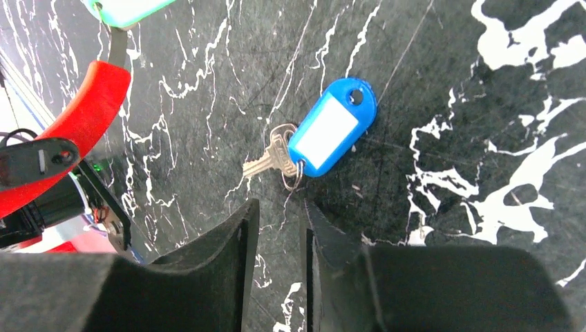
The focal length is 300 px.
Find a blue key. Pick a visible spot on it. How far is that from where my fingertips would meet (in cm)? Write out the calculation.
Where the fingertips would meet: at (277, 204), depth ≈ 14.9 cm
Blue key: at (338, 120), depth ≈ 11.6 cm
Ahead = object depth − fingertip depth = 11.6 − 14.9 = -3.3 cm
Right of the fingertips ≈ 2.5 cm
Down from the fingertips ≈ -3.6 cm
Total distance = √(ahead² + right² + down²) = √((-3.3)² + 2.5² + (-3.6)²) = 5.5 cm
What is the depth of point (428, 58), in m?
0.10
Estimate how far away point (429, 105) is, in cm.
10.0
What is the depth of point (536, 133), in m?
0.08
